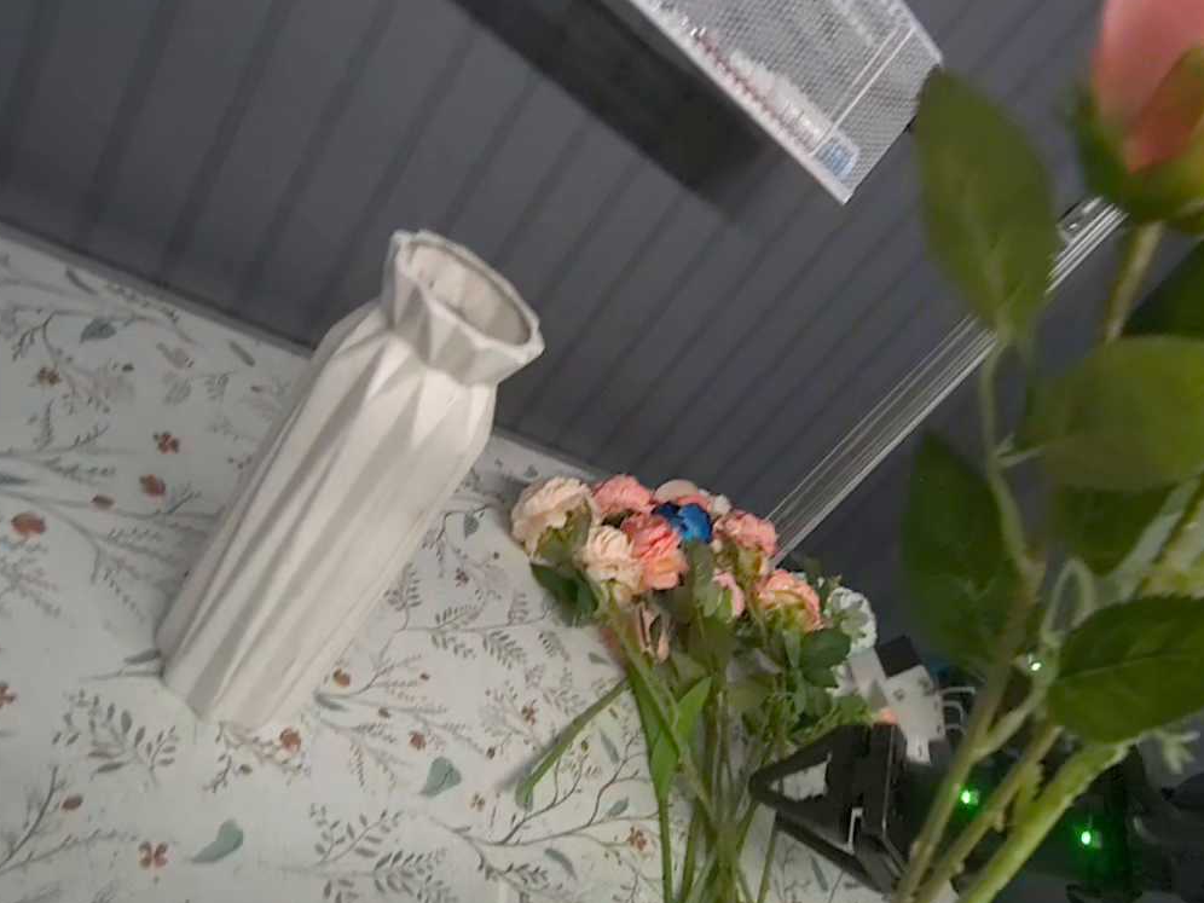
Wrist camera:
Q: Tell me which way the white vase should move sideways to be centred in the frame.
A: right
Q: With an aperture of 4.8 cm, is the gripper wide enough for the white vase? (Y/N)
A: N
